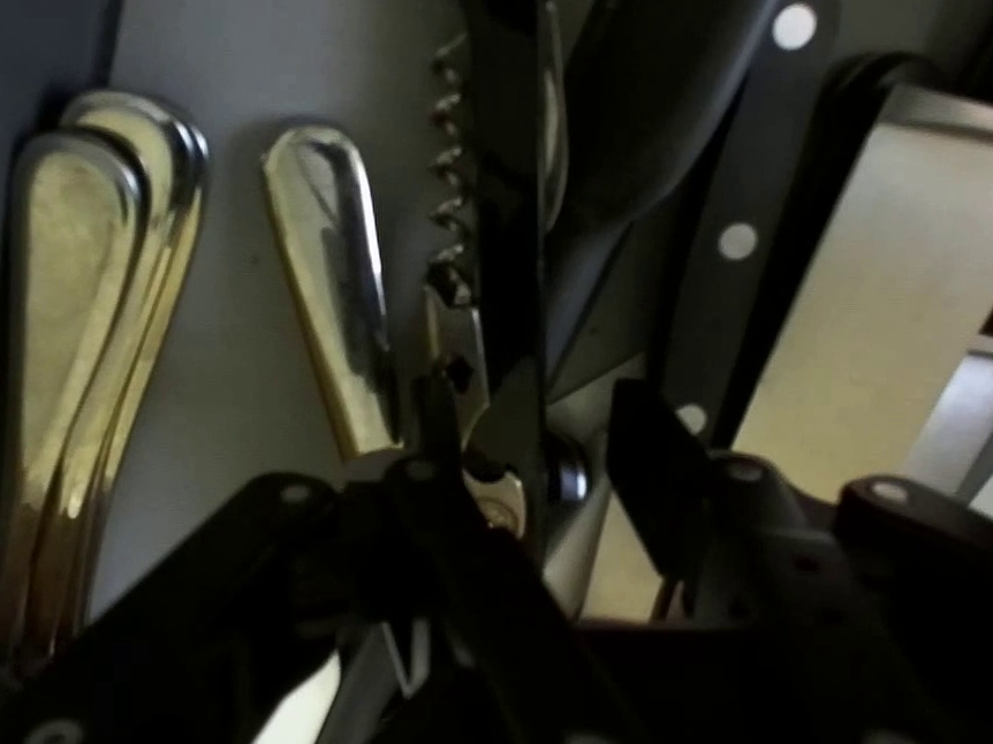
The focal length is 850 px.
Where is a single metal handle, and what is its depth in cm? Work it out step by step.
Location: (330, 272)
Endpoints: (306, 123), (362, 457)
Size in pixels = sqrt((362 - 306)^2 + (457 - 123)^2) = 339 px
Real size ≈ 7.2 cm
Depth = focal length * real size / size in pixels = 850 * 7.2 / 339 = 18.1 cm
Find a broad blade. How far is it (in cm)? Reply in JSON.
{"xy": [878, 296], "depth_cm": 16.2}
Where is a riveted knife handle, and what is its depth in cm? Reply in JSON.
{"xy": [741, 215], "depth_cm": 16.1}
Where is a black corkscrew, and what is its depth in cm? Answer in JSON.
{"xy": [506, 191], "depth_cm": 15.3}
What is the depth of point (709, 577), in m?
0.114
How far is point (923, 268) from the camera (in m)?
0.159
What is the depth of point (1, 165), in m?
0.149
